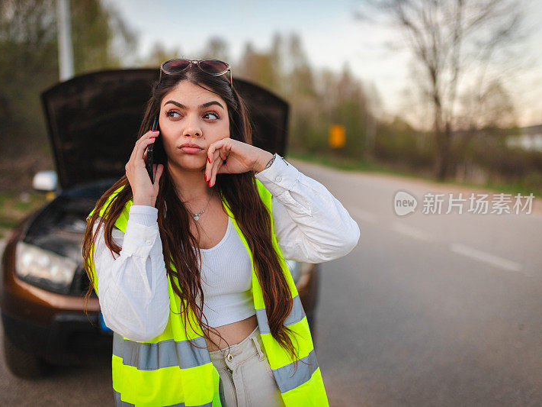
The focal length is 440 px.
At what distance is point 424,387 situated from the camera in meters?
2.90

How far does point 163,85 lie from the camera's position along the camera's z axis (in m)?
1.56

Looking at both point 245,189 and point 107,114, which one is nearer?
point 245,189

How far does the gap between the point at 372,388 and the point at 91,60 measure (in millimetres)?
16836

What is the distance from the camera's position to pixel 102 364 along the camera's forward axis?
275 cm

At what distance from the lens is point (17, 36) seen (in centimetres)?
1256

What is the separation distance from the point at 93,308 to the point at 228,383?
1.26 metres

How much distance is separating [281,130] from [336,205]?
2.15 metres

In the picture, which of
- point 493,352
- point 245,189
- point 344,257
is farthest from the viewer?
point 344,257

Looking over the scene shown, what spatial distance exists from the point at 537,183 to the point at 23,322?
16.5 metres

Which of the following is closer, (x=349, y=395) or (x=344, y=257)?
(x=349, y=395)

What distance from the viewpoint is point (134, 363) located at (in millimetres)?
1397

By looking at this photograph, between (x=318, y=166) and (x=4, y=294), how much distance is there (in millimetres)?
29356

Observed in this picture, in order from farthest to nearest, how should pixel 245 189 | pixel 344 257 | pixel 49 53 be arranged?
pixel 49 53 > pixel 344 257 > pixel 245 189

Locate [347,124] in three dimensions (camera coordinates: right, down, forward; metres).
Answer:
(7.40, -7.72, 42.80)

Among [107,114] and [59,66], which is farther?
[59,66]

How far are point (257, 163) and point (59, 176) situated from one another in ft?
9.12

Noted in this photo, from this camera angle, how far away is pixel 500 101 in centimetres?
1738

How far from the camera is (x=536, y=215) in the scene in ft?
31.7

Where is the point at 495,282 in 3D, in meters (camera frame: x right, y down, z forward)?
(2.54, 0.90, 5.04)

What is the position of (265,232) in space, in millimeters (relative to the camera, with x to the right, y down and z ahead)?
(-20, 105, 1593)

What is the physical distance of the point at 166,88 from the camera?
5.03 ft

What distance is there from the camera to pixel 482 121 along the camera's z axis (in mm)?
19180
